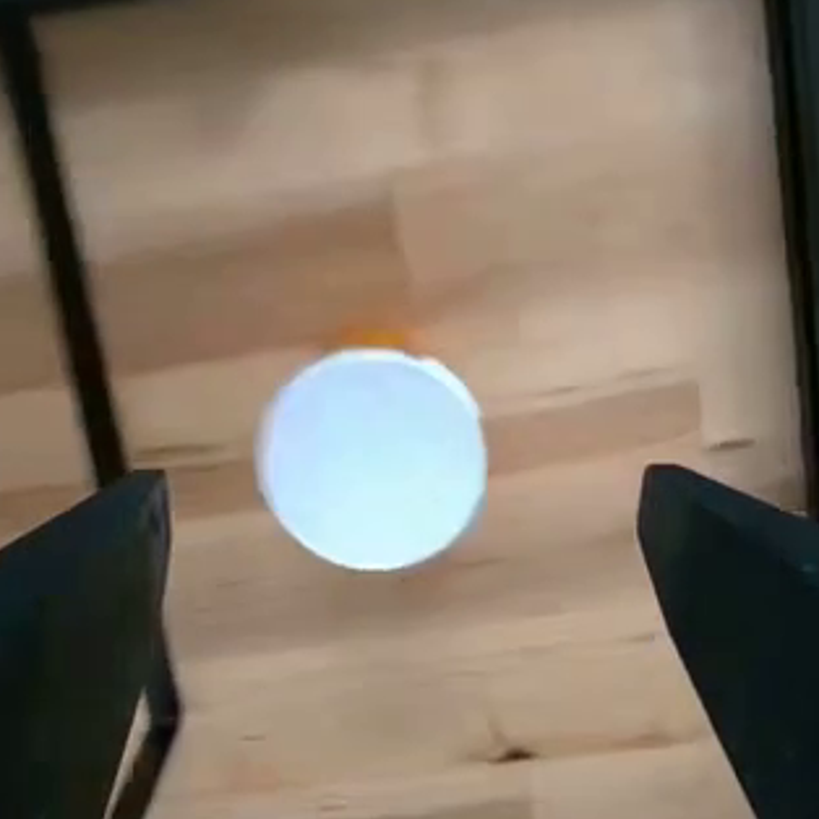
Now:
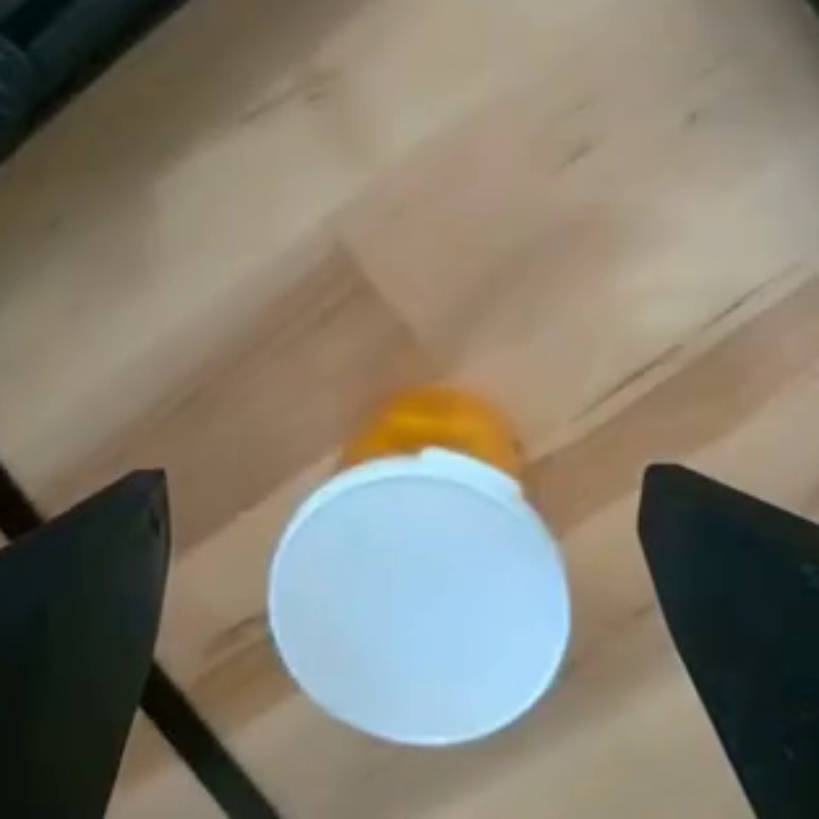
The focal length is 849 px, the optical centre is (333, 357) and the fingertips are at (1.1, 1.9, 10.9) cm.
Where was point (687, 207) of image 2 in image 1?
[636, 291]
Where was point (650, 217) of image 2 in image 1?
[610, 286]
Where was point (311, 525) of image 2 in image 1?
[314, 382]
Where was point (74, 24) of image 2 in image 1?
out of view
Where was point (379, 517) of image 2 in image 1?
[372, 393]
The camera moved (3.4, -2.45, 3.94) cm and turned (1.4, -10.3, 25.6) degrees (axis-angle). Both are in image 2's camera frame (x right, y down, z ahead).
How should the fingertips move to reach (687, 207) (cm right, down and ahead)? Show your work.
Match in image 1: (636, 291)
Lens distortion: small
Corrected for the turn = (636, 291) rotated by (-1.4, 10.3, -25.6) degrees = (755, 138)
Shift in y = 138 - 207 = -69 px
Pixels from centre = 138 - 357 = -219 px
Depth = (focal length * move down - pixels from centre * move ahead) / shift = (849 * (-2.45) - (-219) * 3.94) / (-69) = (-2080.05 - (-862.86)) / (-69) = -1217.19 / (-69) = 17.6 cm
Right of the camera = (x - centre x) * depth / focal length = (687 - 333) * 17.6 / 849 = 7.3 cm
Down from the camera = (y - centre y) * depth / focal length = (207 - 357) * 17.6 / 849 = -3.1 cm
From the fingertips = (right, down, depth) - fingertips = (7.3, -3.1, 17.6) - (1.1, 1.9, 10.9) = (6.2, -5.0, 6.7) cm
Between the fingers? no
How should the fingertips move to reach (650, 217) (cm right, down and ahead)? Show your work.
Match in image 1: (610, 286)
Lens distortion: small
Corrected for the turn = (610, 286) rotated by (-1.4, 10.3, -25.6) degrees = (725, 146)
Shift in x = 725 - 650 = 75 px
Pixels from centre = 725 - 333 = 392 px
Depth = (focal length * move right - pixels from centre * move ahead) / shift = (849 * 3.4 - 392 * 3.94) / 75 = (2886.6 - 1544.48) / 75 = 1342.12 / 75 = 17.9 cm
Right of the camera = (x - centre x) * depth / focal length = (650 - 333) * 17.9 / 849 = 6.7 cm
Down from the camera = (y - centre y) * depth / focal length = (217 - 357) * 17.9 / 849 = -3.0 cm
From the fingertips = (right, down, depth) - fingertips = (6.7, -3.0, 17.9) - (1.1, 1.9, 10.9) = (5.6, -4.9, 7.0) cm
Between the fingers? no
